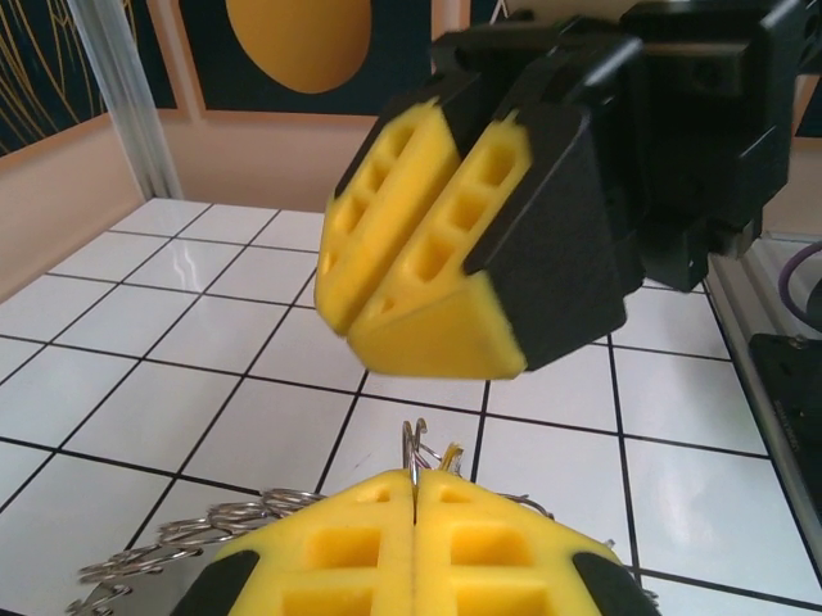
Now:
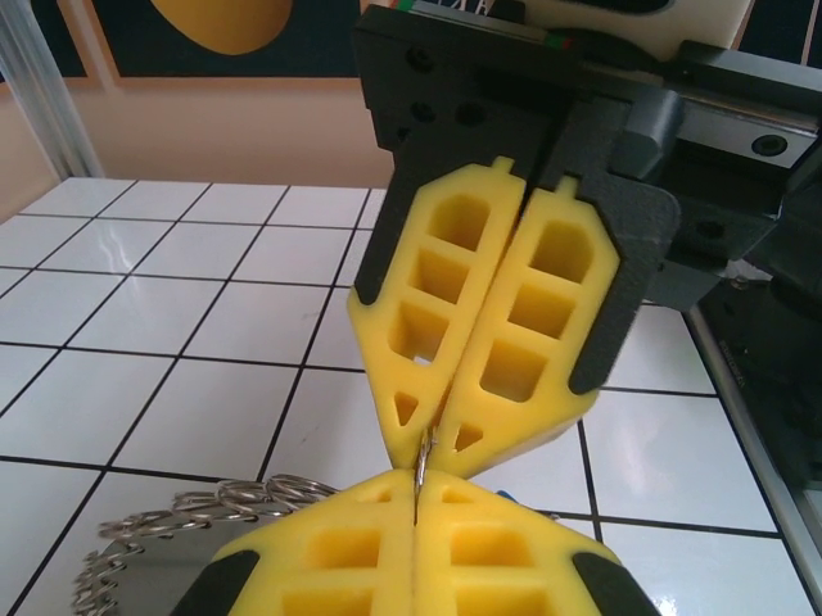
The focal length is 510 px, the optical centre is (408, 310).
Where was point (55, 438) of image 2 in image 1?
[133, 443]
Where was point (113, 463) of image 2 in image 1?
[183, 472]
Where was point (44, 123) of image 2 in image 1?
[136, 149]
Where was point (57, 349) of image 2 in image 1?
[137, 360]
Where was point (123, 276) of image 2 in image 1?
[197, 295]
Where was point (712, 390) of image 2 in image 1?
[764, 451]
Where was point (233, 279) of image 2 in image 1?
[296, 304]
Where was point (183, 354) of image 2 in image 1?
[248, 374]
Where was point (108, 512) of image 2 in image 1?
[177, 517]
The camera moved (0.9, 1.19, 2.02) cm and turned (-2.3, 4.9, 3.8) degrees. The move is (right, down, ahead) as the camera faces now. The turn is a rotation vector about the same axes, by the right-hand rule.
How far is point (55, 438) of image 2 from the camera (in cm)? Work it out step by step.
In image 1: (133, 443)
Lens distortion: small
Without the rotation = (133, 443) rotated by (2.3, -4.9, -3.8) degrees = (87, 448)
Shift in x = 87 - 55 = 32 px
Pixels from centre = 87 - 408 = -321 px
Depth = (focal length · move right - pixels from centre · move ahead) / shift = (510 · 0.9 - (-321) · 2.02) / 32 = (459 - (-648.42)) / 32 = 1107.42 / 32 = 34.6 cm
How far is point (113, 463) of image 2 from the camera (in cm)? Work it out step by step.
In image 1: (183, 472)
Lens distortion: small
Without the rotation = (183, 472) rotated by (2.3, -4.9, -3.8) degrees = (143, 472)
Shift in x = 143 - 113 = 30 px
Pixels from centre = 143 - 408 = -265 px
Depth = (focal length · move right - pixels from centre · move ahead) / shift = (510 · 0.9 - (-265) · 2.02) / 30 = (459 - (-535.3)) / 30 = 994.3 / 30 = 33.1 cm
